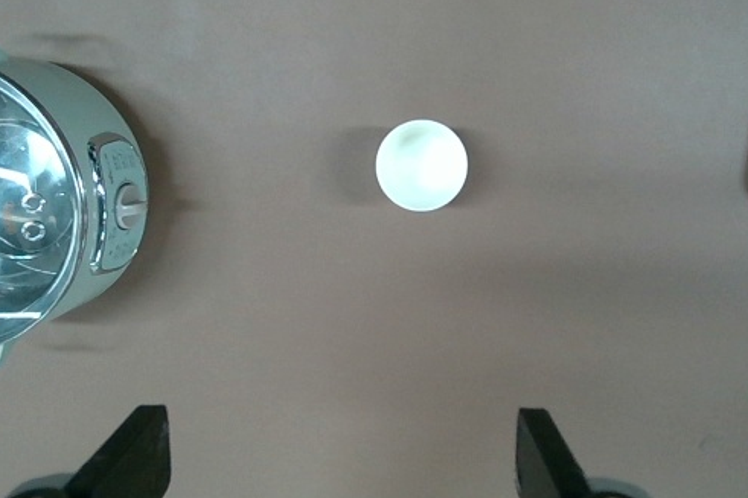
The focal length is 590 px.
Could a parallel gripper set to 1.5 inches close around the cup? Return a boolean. False
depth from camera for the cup Around 20.1 inches
